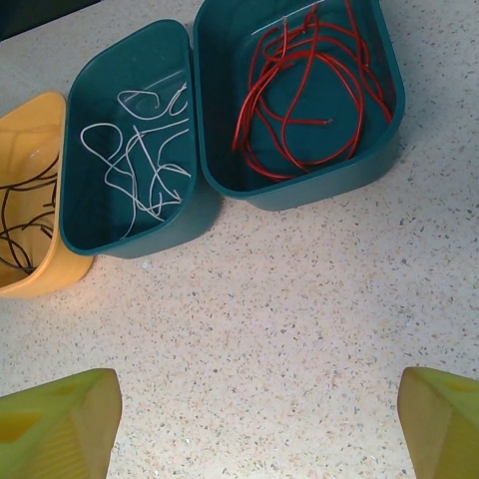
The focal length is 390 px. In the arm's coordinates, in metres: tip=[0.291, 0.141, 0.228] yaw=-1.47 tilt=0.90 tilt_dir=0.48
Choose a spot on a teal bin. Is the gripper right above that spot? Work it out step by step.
Teal bin: pixel (230, 27)
Where the gripper would land: (387, 389)
Offset right in the image ≈ -0.110 m
Offset up in the image ≈ 0.356 m
Image right, in the arm's axes = (cos(yaw), sin(yaw)) = (cos(-1.47), sin(-1.47)) = (0.101, -0.995)
Image up, in the arm's axes = (-sin(yaw), cos(yaw)) = (0.995, 0.101)
Move = offset right · image right + offset up · image up = -0.110 · (0.101, -0.995) + 0.356 · (0.995, 0.101) = (0.343, 0.145) m
Target = tip + move = (0.291, 0.141) + (0.343, 0.145) = (0.634, 0.286) m
Distance to move = √(0.343² + 0.145²) = 0.372 m
Lined up (within 0.02 m)? 0.372 ≥ 0.02, so no
